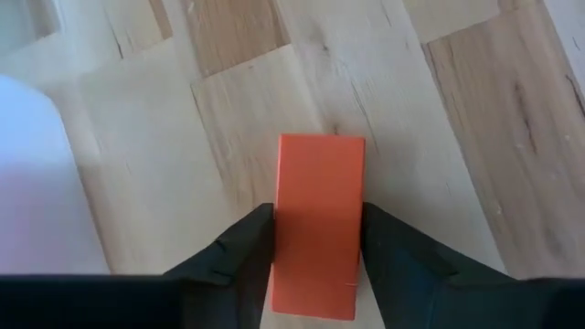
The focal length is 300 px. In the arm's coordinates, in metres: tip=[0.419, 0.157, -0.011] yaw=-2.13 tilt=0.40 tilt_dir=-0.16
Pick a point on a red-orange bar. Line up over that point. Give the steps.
Red-orange bar: at (318, 224)
Going straight down, the gripper lands at: (322, 218)
Gap right in the picture ≈ 0.000 m
Gap up in the picture ≈ 0.000 m
Picture right, in the arm's axes = (cos(yaw), sin(yaw)) = (cos(-2.13), sin(-2.13)) = (-0.531, -0.848)
Picture up, in the arm's axes = (-sin(yaw), cos(yaw)) = (0.848, -0.531)
Move = gap right × picture right + gap up × picture up = 0.000 × (-0.531, -0.848) + 0.000 × (0.848, -0.531) = (0.000, 0.000) m
Target = tip + move = (0.419, 0.157) + (0.000, 0.000) = (0.419, 0.157) m
Length of the move = √(0.000² + 0.000²) = 0.000 m
Lined up already (within 0.02 m)? 0.000 < 0.02, so yes
